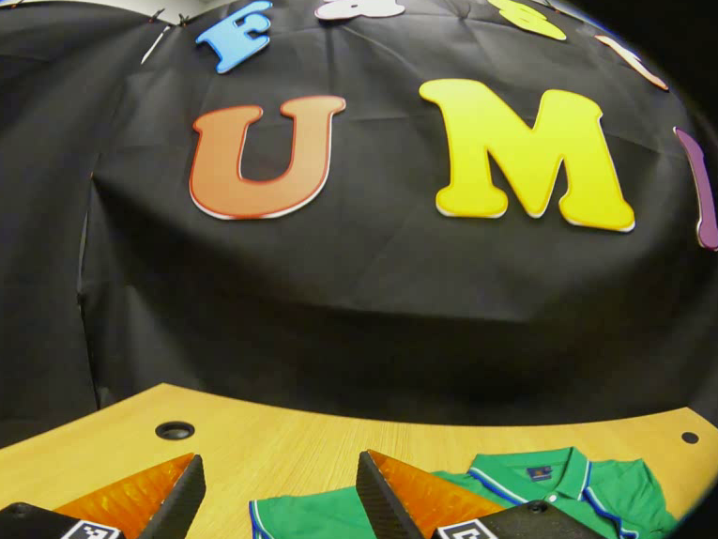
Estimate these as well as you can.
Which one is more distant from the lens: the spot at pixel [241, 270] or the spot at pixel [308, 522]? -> the spot at pixel [241, 270]
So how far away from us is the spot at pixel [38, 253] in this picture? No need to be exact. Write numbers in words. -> three hundred sixty-one millimetres
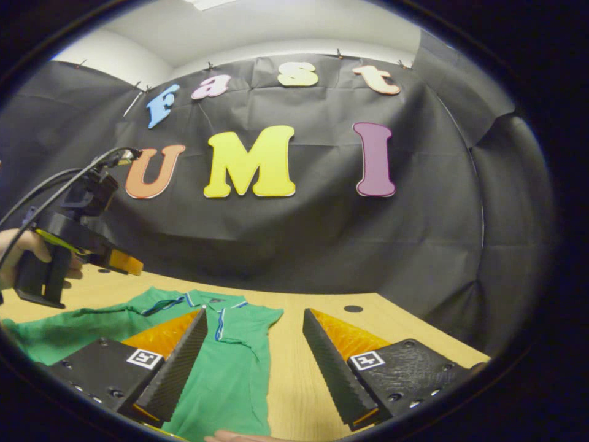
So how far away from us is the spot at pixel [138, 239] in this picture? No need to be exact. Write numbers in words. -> six hundred thirty-nine millimetres
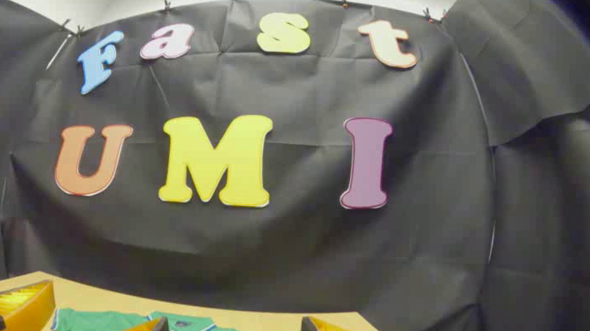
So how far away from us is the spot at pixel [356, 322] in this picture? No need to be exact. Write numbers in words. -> six hundred thirty-four millimetres
